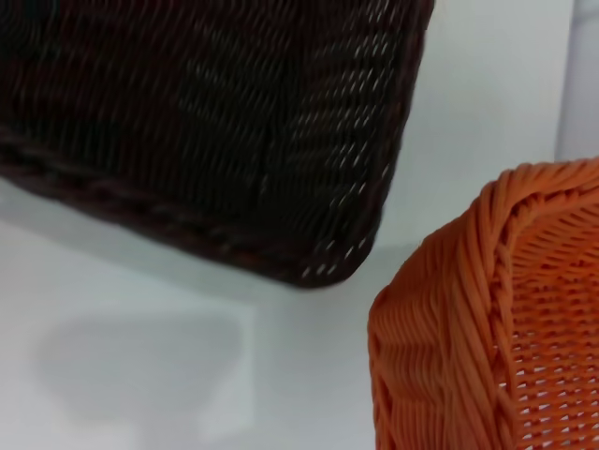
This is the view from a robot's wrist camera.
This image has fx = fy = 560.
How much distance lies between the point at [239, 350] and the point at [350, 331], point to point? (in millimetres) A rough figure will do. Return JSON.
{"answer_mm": 90}
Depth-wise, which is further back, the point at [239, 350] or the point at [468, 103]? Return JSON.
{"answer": "point at [468, 103]"}
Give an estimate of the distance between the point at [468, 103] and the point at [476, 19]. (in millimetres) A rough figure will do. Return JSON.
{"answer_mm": 75}
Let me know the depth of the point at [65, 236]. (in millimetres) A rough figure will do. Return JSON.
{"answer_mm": 286}
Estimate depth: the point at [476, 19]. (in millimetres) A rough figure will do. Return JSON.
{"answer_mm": 491}
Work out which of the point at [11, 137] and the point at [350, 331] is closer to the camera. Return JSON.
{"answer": "point at [11, 137]"}
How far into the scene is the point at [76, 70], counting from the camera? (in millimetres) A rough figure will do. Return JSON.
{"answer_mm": 284}
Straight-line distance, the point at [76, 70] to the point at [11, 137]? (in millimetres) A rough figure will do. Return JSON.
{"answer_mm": 113}
